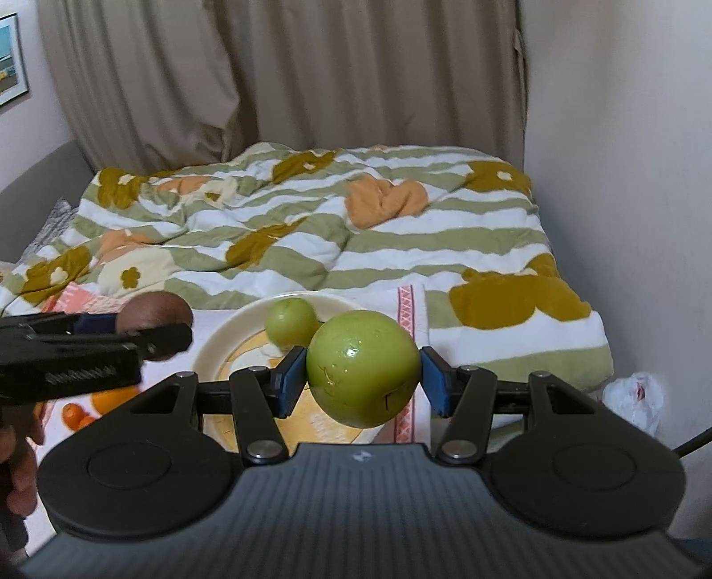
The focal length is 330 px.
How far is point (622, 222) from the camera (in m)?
0.558
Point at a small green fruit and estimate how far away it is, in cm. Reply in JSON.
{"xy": [292, 322], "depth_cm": 30.2}
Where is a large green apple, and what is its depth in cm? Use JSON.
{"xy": [363, 367], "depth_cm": 11.7}
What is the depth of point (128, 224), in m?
0.923
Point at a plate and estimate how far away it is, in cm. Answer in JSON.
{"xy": [213, 343], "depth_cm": 31.4}
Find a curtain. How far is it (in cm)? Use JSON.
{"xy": [289, 75], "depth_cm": 114.8}
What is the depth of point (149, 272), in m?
0.759
